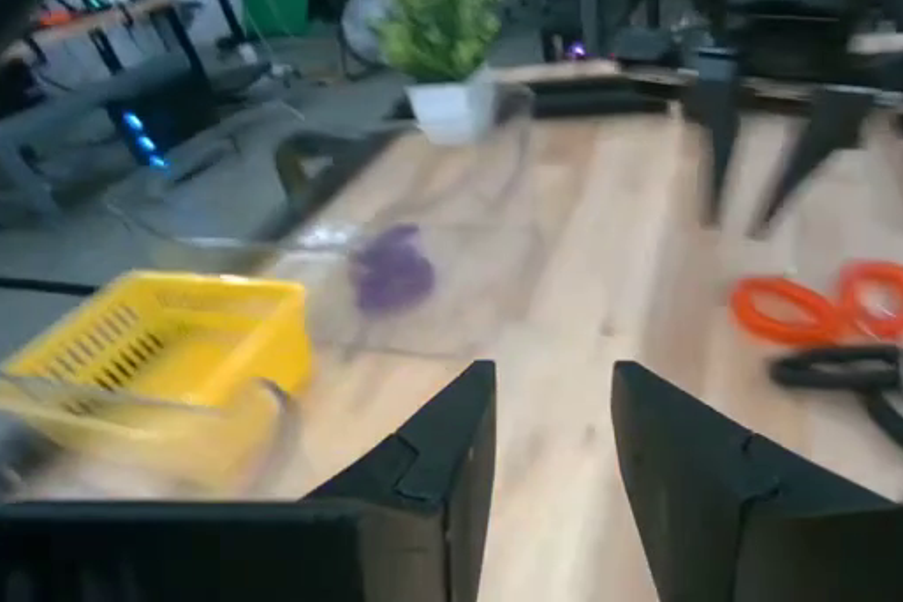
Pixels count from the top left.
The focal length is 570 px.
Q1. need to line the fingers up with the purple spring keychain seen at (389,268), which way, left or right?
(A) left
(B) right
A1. (A) left

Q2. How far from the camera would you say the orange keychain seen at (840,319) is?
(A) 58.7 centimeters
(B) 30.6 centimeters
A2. (B) 30.6 centimeters

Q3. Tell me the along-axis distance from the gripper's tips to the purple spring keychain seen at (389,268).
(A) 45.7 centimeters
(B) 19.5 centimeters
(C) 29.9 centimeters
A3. (C) 29.9 centimeters

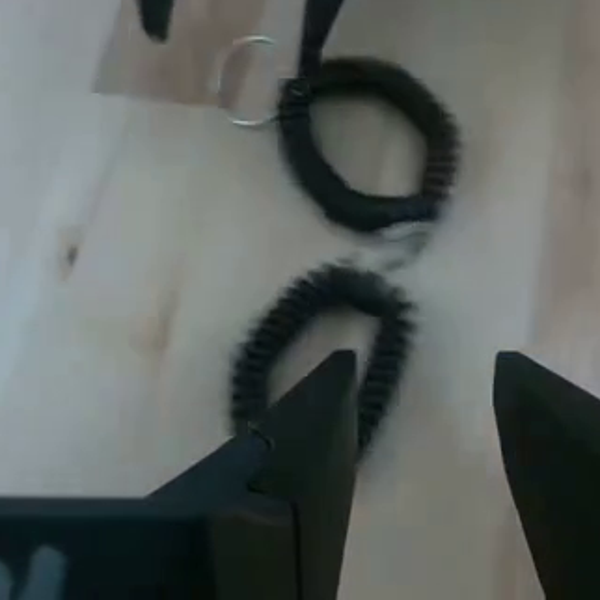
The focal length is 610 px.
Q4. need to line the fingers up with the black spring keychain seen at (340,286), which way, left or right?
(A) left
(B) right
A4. (A) left

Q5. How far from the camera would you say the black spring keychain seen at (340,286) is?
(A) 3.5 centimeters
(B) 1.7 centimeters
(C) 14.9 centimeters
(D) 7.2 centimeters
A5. (C) 14.9 centimeters

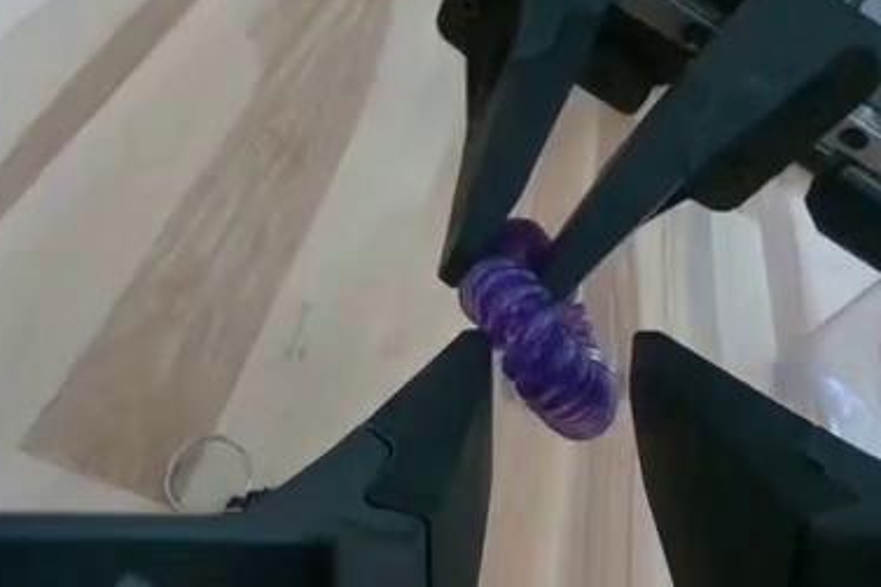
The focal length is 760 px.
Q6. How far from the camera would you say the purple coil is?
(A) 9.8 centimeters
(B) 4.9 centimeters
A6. (A) 9.8 centimeters

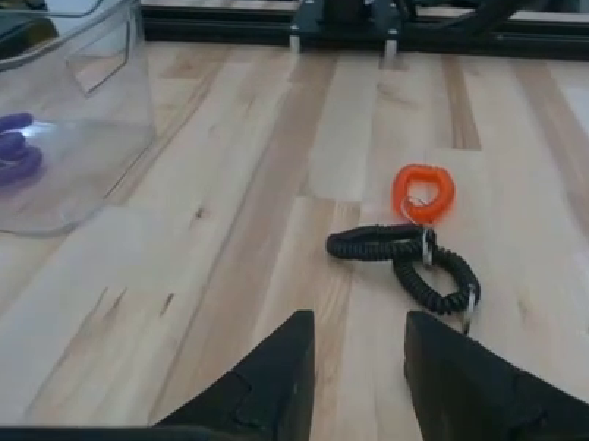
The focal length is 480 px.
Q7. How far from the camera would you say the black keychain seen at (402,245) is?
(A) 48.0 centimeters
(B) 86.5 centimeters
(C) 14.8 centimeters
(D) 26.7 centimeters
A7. (D) 26.7 centimeters

